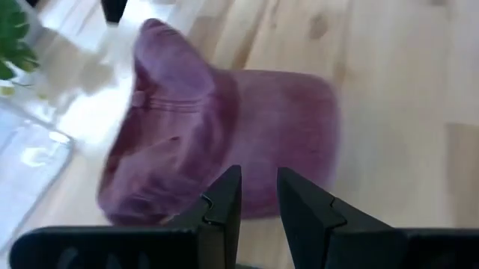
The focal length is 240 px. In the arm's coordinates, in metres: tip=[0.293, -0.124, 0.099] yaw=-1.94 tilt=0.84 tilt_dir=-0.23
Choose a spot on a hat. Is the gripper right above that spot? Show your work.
Hat: at (224, 142)
Going straight down, the gripper lands at: (273, 217)
Gap right in the picture ~ -0.035 m
Gap up in the picture ~ 0.054 m
Picture right, in the arm's axes = (cos(yaw), sin(yaw)) = (cos(-1.94), sin(-1.94)) = (-0.361, -0.933)
Picture up, in the arm's axes = (-sin(yaw), cos(yaw)) = (0.933, -0.361)
Move = gap right * picture right + gap up * picture up = -0.035 * (-0.361, -0.933) + 0.054 * (0.933, -0.361) = (0.063, 0.013) m
Goal = tip + move = (0.293, -0.124) + (0.063, 0.013) = (0.356, -0.111) m
Length of the move = sqrt(0.063**2 + 0.013**2) = 0.064 m
Lined up (within 0.02 m)? 0.064 >= 0.02, so no
